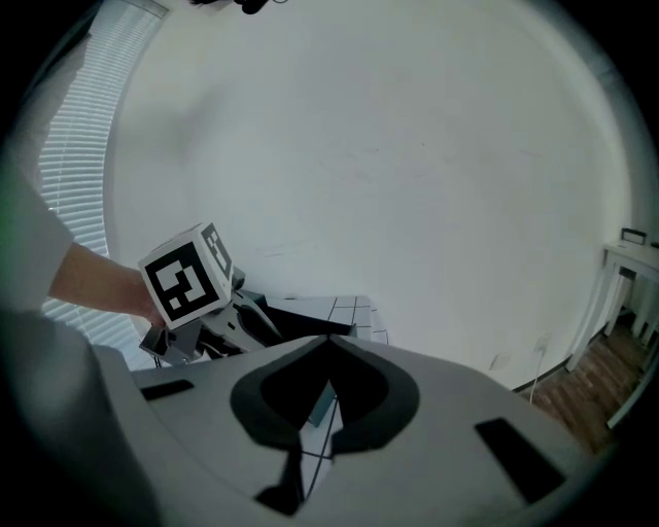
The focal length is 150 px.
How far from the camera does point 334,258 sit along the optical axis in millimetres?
365

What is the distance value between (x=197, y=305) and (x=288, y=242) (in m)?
0.293

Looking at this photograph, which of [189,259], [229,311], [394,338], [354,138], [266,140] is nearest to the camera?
[189,259]

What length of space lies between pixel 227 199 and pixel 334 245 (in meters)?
0.342

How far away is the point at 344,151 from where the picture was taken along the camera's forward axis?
0.293 metres

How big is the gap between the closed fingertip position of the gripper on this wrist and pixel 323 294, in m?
0.293

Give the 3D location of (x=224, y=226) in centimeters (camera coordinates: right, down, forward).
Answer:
(-31.8, -10.6, 41.2)

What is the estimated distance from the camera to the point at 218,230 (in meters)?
0.421

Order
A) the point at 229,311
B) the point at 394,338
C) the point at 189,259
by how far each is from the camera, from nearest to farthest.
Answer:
the point at 189,259 → the point at 229,311 → the point at 394,338

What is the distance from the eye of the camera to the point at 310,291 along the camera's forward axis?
0.404 meters

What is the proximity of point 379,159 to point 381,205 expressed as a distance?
0.099 metres

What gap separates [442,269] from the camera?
1.024 feet

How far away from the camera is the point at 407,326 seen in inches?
14.55

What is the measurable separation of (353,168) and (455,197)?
0.749ft

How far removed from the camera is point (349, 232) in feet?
1.115

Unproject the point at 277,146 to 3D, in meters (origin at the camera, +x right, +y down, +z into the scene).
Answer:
(-0.128, -0.281, 0.318)

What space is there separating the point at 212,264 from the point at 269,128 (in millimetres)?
400

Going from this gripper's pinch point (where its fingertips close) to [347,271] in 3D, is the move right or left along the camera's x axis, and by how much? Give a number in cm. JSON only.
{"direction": "right", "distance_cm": 4.8}

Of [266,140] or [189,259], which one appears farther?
[266,140]

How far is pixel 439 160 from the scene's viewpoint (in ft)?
0.827

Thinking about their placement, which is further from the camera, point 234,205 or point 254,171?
point 234,205

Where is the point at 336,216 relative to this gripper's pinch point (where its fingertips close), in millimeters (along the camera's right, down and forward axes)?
(20, -154, 230)

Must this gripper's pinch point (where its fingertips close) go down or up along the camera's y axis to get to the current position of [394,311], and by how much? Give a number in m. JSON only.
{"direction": "down", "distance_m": 0.072}

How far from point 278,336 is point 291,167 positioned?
0.351 metres

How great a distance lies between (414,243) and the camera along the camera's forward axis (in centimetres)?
31.3

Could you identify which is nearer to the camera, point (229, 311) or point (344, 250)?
point (229, 311)

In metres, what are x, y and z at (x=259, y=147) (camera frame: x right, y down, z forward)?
(-0.180, -0.293, 0.326)
